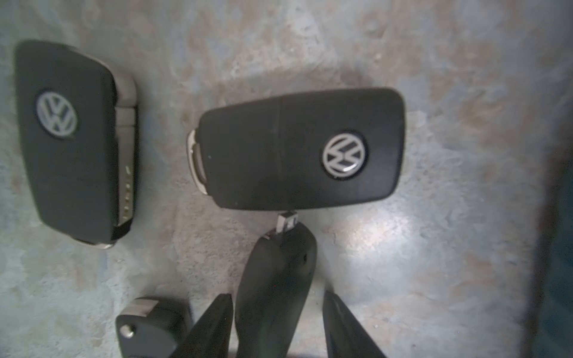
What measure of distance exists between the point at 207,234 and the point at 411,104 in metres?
0.088

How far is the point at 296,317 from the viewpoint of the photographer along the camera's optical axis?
8.2cm

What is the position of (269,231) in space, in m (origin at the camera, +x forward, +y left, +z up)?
(0.080, 0.004, -0.017)

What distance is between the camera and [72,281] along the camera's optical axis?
10.2 centimetres

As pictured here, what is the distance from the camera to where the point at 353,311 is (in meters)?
0.092

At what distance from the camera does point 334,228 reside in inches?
3.14

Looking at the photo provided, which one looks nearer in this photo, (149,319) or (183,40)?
(183,40)

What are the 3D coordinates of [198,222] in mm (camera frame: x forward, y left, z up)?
(84, 34, -14)

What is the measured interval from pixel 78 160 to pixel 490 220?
0.144 meters

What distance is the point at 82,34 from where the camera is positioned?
0.066 meters

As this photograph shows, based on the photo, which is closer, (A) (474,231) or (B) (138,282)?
(A) (474,231)

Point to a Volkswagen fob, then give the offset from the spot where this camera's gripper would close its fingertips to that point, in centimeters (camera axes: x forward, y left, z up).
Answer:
(300, 148), offset (-3.8, -0.6, 6.0)

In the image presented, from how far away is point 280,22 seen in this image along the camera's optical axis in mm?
61

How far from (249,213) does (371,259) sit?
0.053 meters

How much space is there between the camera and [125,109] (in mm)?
67

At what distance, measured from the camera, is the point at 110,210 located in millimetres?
70

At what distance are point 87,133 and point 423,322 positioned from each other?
147 mm

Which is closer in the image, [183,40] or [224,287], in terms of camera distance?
[183,40]

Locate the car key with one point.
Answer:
(278, 257)
